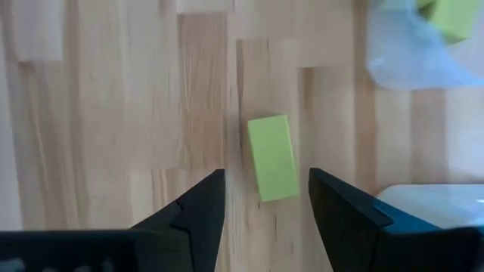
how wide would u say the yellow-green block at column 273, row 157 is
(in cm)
2.9
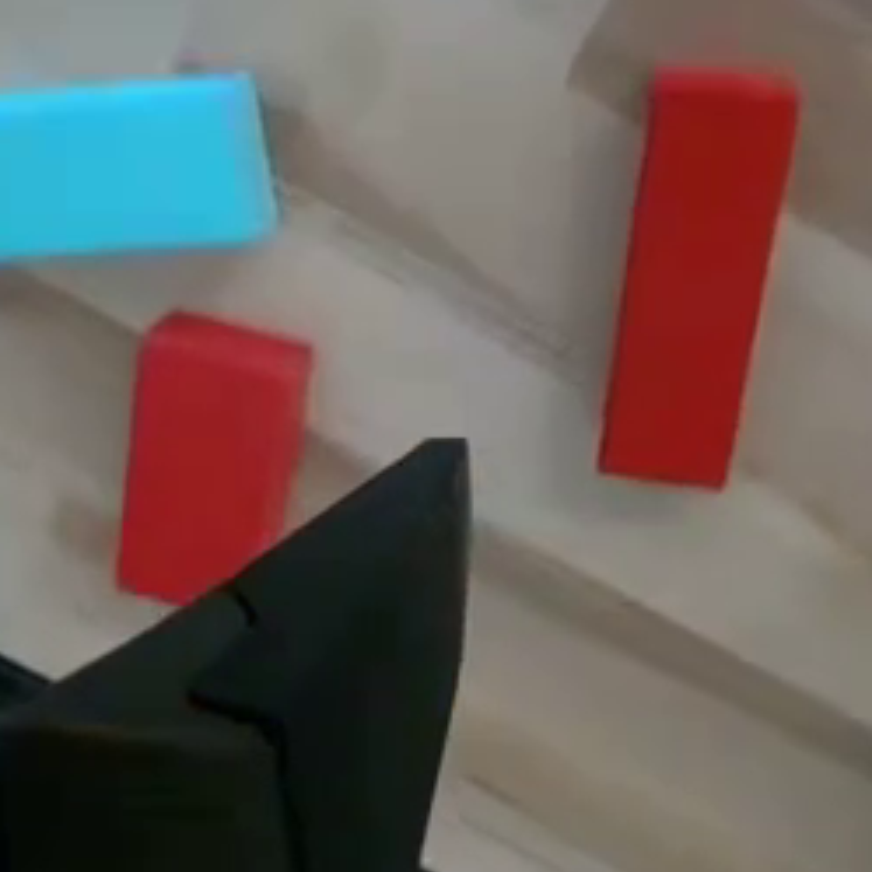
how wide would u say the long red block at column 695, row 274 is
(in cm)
2.5
